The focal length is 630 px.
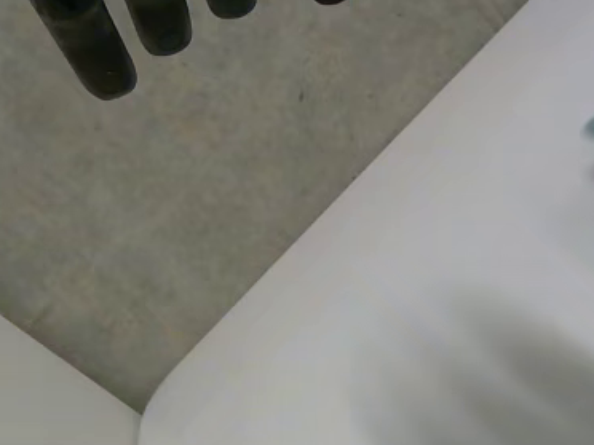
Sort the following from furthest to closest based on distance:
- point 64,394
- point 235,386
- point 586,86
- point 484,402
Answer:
point 64,394 > point 235,386 > point 586,86 > point 484,402

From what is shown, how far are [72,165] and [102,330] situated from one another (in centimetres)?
17.2

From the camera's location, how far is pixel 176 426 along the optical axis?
547mm

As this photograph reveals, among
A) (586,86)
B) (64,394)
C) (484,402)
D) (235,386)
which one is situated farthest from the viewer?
(64,394)

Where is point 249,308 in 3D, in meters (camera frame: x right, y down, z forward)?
(-0.045, 0.085, 0.623)

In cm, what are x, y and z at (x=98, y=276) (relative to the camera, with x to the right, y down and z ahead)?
(-19.8, 5.5, 64.6)

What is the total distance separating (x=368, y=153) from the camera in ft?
2.171

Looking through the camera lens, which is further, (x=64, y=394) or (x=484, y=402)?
(x=64, y=394)

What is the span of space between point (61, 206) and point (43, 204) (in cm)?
1.6

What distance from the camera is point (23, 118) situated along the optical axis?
1.982 feet

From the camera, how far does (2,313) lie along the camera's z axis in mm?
638

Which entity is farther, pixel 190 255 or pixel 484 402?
pixel 190 255

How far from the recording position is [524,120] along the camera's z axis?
44.4 cm

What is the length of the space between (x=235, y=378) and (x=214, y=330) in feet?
0.484

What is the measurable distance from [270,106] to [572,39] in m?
0.289

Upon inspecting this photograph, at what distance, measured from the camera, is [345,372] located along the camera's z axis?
0.381 metres

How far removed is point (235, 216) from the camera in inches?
25.74

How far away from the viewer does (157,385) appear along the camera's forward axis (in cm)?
67.7

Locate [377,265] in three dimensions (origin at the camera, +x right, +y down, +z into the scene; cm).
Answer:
(6.0, 3.2, 45.9)

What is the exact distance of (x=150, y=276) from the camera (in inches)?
25.75

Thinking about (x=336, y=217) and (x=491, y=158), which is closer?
(x=491, y=158)

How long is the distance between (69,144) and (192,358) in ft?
0.799

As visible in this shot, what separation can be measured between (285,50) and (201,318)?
0.950 feet
